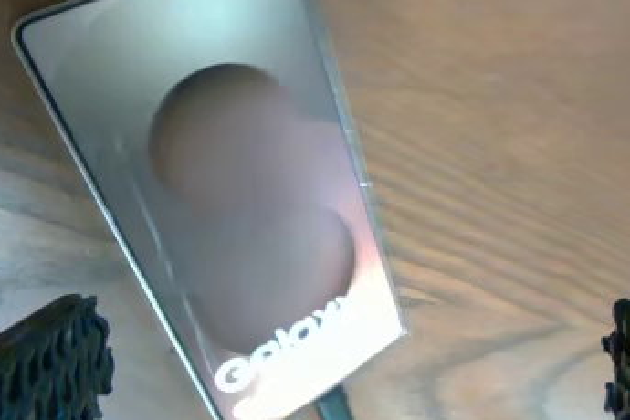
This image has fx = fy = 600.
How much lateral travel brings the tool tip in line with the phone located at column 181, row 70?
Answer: left: 5.1 centimeters
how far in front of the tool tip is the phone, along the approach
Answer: 8.0 centimeters
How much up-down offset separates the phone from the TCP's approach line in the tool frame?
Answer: up: 1.4 centimeters
